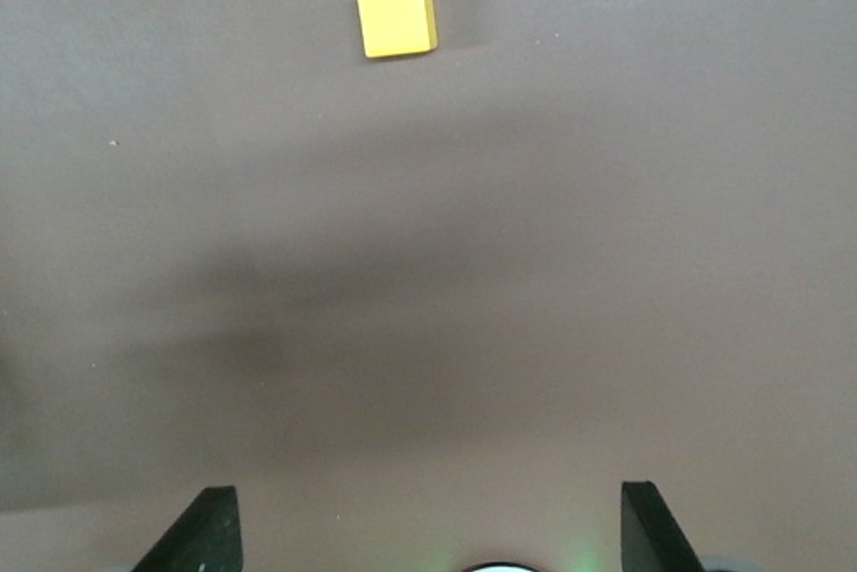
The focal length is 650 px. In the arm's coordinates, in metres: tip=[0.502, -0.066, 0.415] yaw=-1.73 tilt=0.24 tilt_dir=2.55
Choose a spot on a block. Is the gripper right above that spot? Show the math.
Block: at (398, 19)
Going straight down, the gripper lands at: (506, 164)
Error right in the picture ≈ -0.079 m
Error up in the picture ≈ 0.119 m
Picture right, in the arm's axes = (cos(yaw), sin(yaw)) = (cos(-1.73), sin(-1.73)) = (-0.159, -0.987)
Picture up, in the arm's axes = (-sin(yaw), cos(yaw)) = (0.987, -0.159)
Move = error right × picture right + error up × picture up = -0.079 × (-0.159, -0.987) + 0.119 × (0.987, -0.159) = (0.130, 0.059) m
Goal = tip + move = (0.502, -0.066) + (0.130, 0.059) = (0.632, -0.007) m
Length of the move = √(0.130² + 0.059²) = 0.143 m
Lined up (within 0.02 m)? 0.143 ≥ 0.02, so no
